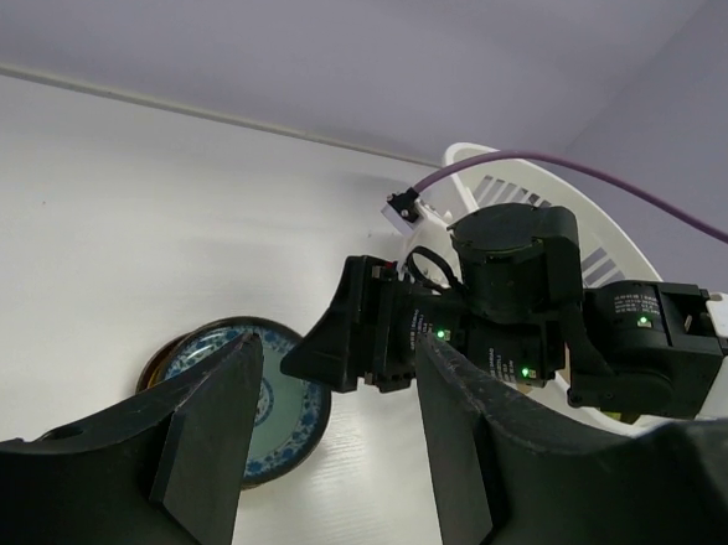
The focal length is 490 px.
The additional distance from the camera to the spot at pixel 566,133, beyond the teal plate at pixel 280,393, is 55 centimeters.
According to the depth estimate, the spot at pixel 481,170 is 67 centimeters from the camera.
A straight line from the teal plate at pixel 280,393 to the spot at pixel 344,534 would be 13 centimeters long.
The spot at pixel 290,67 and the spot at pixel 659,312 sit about 59 centimeters from each other.
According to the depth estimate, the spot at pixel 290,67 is 70 centimeters from the camera.
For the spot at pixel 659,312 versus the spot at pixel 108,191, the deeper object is the spot at pixel 108,191.
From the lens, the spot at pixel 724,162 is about 77 centimeters away.
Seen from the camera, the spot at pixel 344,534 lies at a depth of 40 centimeters.
